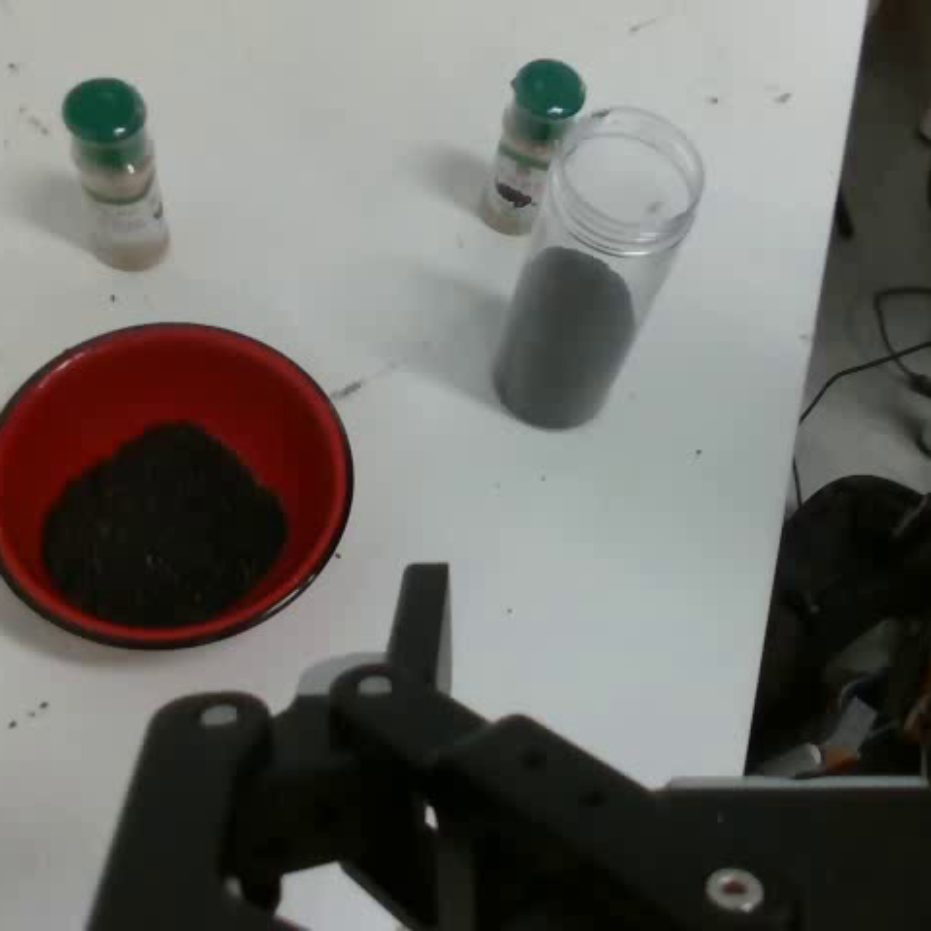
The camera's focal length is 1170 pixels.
Input: Estimate the offset from the camera to the spice bottle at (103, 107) in centimetres, expressed along x right, y down, z forward.
Output: -18.6, -16.1, 53.4
Input: Give the position of the jar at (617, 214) in the camera frame (x right, y down, z forward), in centimetres.
Output: 4.0, -9.8, 46.2
